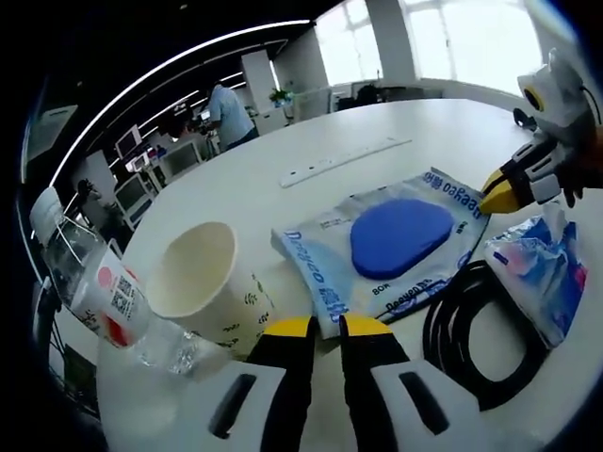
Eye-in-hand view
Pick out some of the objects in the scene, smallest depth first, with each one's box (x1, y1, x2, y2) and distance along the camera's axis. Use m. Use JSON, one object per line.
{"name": "black coiled cable", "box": [423, 261, 547, 411], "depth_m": 0.105}
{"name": "white paper cup", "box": [145, 222, 275, 358], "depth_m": 0.122}
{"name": "blue plastic lid", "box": [350, 199, 454, 280], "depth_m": 0.162}
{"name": "blue white plastic packet", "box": [271, 169, 489, 338], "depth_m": 0.171}
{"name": "white power strip", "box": [280, 137, 412, 188], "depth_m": 0.330}
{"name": "computer monitor", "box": [163, 142, 201, 178], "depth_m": 1.698}
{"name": "green potted plant", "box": [269, 89, 292, 107], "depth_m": 2.751}

